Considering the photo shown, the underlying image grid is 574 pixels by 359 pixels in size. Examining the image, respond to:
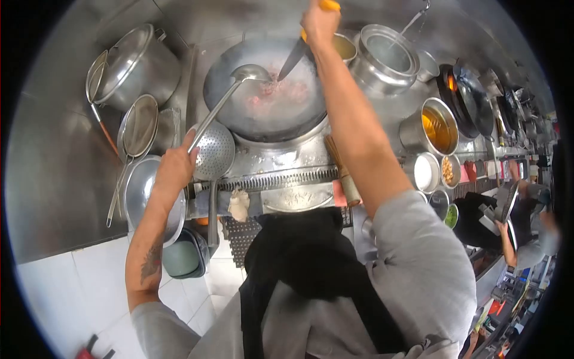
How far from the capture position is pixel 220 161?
685mm

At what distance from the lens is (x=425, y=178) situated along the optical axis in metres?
0.552

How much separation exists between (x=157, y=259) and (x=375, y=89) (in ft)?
3.413

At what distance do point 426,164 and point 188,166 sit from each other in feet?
2.540

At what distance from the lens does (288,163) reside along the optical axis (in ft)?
2.388

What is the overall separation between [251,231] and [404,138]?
49.15 inches

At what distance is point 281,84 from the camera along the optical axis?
540mm

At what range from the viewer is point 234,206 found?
596mm

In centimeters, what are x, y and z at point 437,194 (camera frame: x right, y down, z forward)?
(71.4, 4.2, 64.3)

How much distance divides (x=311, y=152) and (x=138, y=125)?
2.434 ft

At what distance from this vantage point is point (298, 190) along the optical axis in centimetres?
62.7

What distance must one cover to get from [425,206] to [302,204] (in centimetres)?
44.5

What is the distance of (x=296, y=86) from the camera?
1.788 ft

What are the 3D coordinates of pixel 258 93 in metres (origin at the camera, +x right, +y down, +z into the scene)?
(-0.095, -0.314, 0.564)

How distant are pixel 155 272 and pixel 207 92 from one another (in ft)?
1.748

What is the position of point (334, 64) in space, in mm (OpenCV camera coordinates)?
(85, -211, 260)

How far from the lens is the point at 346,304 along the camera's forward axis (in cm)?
17.8

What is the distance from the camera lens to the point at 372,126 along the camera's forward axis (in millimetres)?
261

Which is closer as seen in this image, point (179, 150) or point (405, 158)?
point (179, 150)
